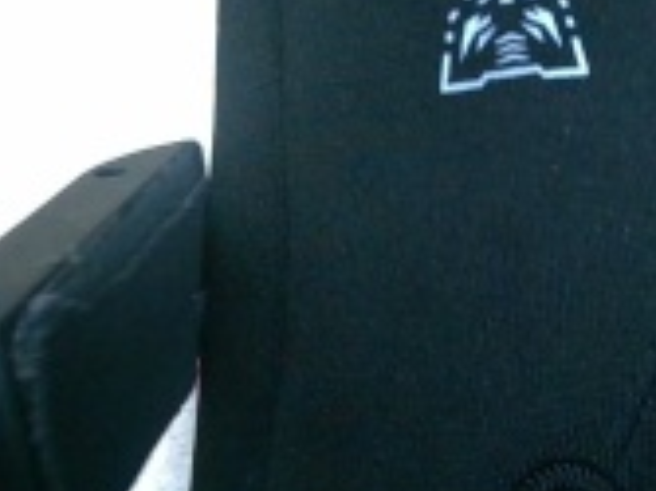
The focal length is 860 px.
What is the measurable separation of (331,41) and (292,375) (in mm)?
37

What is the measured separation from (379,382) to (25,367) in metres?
0.035

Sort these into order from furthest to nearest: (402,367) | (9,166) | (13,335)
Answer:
(9,166), (402,367), (13,335)

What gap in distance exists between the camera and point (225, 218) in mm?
99

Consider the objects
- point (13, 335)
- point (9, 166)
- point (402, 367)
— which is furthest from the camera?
point (9, 166)

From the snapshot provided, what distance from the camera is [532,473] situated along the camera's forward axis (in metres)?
0.086

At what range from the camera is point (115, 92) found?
118mm

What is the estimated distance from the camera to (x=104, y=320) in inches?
3.10

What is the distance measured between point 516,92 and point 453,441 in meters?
0.038

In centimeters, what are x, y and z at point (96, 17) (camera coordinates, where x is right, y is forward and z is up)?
(-3.0, 12.1, 3.0)

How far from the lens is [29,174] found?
118mm

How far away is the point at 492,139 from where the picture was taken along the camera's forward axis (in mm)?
91

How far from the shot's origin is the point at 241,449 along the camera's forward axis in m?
0.095

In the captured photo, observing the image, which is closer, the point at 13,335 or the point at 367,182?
the point at 13,335

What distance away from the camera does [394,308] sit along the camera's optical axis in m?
0.091

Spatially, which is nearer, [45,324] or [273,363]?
[45,324]

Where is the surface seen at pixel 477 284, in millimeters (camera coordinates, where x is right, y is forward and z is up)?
(16, 89, -4)

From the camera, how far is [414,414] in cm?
9.0

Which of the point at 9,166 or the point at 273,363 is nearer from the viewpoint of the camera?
the point at 273,363

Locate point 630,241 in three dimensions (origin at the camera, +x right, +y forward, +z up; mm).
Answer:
(32, 87, 0)

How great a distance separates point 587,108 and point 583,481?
1.56 inches

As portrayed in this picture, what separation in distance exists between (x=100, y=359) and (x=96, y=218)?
1.3 cm
